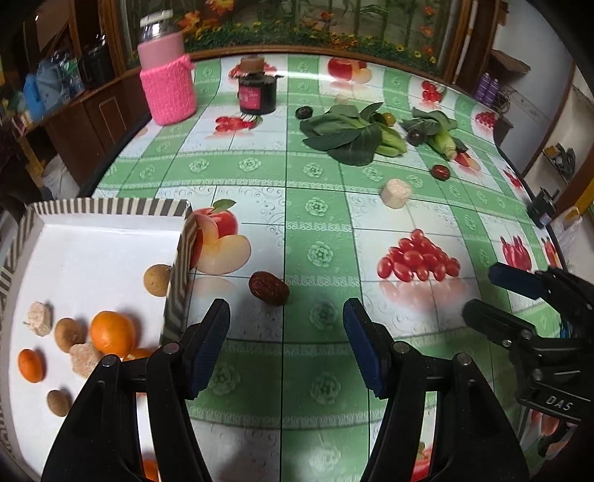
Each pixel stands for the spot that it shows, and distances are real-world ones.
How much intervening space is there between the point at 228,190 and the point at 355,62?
37.4cm

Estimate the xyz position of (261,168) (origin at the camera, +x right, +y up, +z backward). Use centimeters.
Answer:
(-2.6, 7.9, -22.9)

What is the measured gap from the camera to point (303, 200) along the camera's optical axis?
20.8cm

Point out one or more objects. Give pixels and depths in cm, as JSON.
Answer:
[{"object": "tray", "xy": [111, 237], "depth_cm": 16.4}]

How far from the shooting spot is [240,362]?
13.2cm

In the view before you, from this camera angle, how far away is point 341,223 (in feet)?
0.640

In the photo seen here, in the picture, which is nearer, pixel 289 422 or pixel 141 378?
pixel 141 378

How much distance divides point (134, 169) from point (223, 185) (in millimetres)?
133

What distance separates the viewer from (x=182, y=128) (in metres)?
0.280

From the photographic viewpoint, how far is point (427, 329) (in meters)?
0.146

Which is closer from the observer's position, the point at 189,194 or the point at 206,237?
the point at 206,237

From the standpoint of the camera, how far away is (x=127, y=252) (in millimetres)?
160

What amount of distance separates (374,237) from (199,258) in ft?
0.483

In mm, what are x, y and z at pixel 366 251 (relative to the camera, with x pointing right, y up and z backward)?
(66, -7, -181)

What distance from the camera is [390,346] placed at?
0.238 feet

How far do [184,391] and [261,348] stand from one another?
82 millimetres

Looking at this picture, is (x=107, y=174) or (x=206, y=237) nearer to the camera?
(x=206, y=237)

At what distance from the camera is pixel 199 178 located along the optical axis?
0.220 meters
